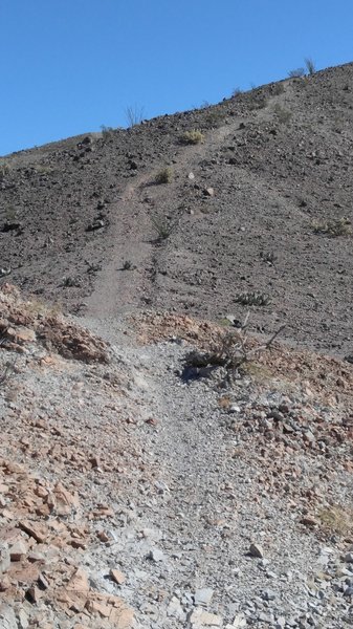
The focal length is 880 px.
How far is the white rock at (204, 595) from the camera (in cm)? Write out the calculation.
Endpoints: (193, 596), (212, 596)
True size ~ 12.7 cm
Size in the image = 212 - 193 = 19 px
Distance from the camera = focal length * true size / size in the image = 880 * 12.7 / 19 = 588.2 cm
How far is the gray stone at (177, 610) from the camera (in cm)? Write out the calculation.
Endpoints: (176, 597), (176, 619)
True size ~ 14.2 cm
Size in the image = 619 - 597 = 22 px
Distance from the camera = focal length * true size / size in the image = 880 * 14.2 / 22 = 568.0 cm
